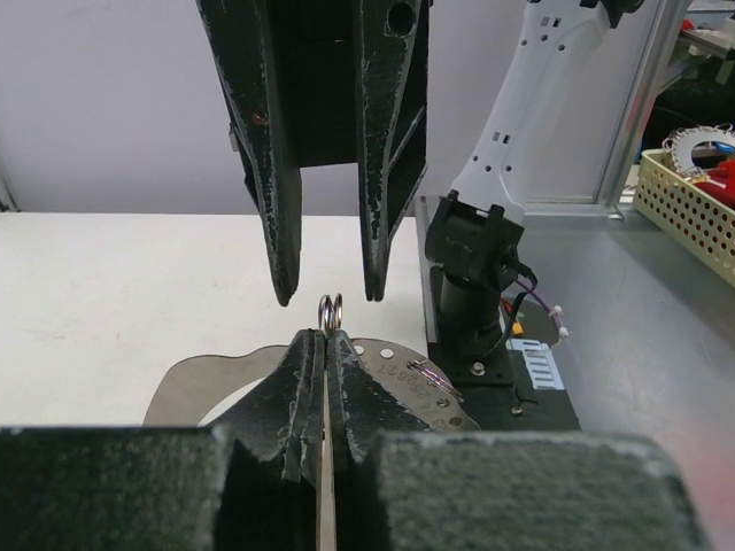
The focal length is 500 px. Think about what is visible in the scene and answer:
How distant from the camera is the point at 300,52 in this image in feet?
0.582

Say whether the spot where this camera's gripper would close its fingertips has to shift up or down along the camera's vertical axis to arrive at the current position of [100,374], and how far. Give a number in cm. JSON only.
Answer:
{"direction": "down", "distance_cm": 8.3}

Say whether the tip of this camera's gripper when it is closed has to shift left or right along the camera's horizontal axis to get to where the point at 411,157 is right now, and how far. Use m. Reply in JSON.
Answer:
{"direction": "right", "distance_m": 0.029}

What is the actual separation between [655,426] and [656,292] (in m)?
0.223

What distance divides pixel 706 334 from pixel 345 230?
0.459m

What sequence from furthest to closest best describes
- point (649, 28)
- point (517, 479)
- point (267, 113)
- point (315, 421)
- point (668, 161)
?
1. point (668, 161)
2. point (649, 28)
3. point (267, 113)
4. point (315, 421)
5. point (517, 479)

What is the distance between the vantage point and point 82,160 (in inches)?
31.46

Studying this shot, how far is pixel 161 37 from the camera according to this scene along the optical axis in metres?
0.694

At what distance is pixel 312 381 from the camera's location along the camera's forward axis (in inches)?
3.93

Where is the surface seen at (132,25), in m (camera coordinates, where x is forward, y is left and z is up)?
(0.685, 0.335, 0.356)

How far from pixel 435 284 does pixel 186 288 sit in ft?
1.017

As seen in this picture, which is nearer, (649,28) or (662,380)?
(662,380)

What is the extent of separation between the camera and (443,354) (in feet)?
1.735

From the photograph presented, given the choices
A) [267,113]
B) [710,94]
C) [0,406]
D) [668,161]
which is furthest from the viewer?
[710,94]

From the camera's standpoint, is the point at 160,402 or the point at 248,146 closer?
the point at 248,146

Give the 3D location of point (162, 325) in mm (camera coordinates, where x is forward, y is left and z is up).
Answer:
(558, 237, -58)

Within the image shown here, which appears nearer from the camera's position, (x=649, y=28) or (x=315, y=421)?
(x=315, y=421)

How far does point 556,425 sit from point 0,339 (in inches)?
23.47

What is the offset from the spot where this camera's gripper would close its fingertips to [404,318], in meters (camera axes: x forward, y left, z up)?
(0.431, -0.055, -0.030)

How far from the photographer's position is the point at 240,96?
0.149m

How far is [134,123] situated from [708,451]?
2.729ft

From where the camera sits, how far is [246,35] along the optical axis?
0.486 feet

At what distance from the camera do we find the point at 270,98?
0.494 ft

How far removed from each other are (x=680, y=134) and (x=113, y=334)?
2.812 ft

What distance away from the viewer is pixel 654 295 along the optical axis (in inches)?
24.69

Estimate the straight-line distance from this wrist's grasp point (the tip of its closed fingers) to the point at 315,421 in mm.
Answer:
64

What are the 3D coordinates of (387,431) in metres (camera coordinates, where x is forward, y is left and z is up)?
(0.076, -0.003, -0.024)
